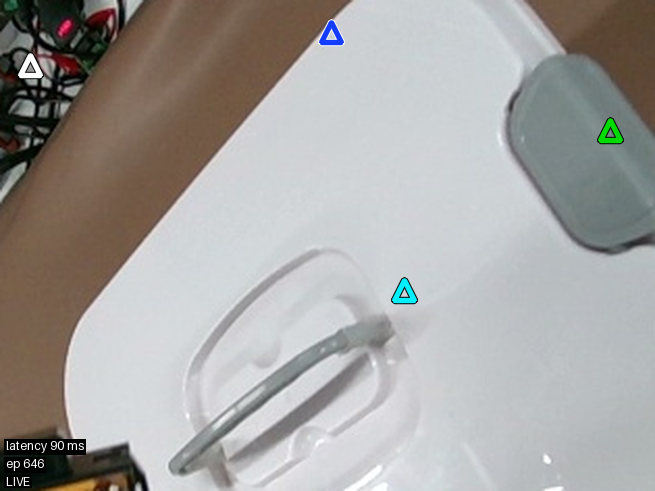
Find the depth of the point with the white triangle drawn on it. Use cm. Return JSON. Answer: {"result_cm": 80.7}
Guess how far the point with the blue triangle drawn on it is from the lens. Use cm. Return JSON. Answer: {"result_cm": 33.4}
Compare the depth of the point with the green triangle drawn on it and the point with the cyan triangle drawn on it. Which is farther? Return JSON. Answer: {"result": "point with the cyan triangle drawn on it"}
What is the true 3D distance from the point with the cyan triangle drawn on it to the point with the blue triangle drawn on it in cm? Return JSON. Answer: {"result_cm": 11.1}
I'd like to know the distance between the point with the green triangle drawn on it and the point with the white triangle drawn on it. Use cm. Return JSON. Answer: {"result_cm": 69.2}
